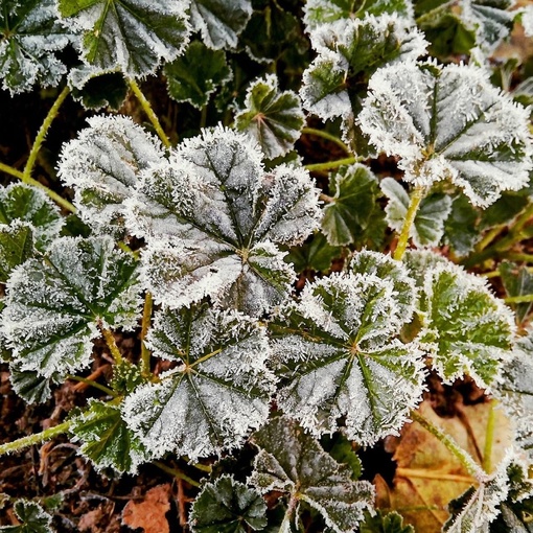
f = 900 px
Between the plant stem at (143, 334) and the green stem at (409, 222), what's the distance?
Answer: 98 mm.
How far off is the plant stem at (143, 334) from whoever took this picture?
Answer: 312 mm.
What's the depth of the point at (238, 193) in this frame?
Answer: 275 mm.
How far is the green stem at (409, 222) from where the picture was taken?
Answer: 300 mm.
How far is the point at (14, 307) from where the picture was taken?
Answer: 280 mm.
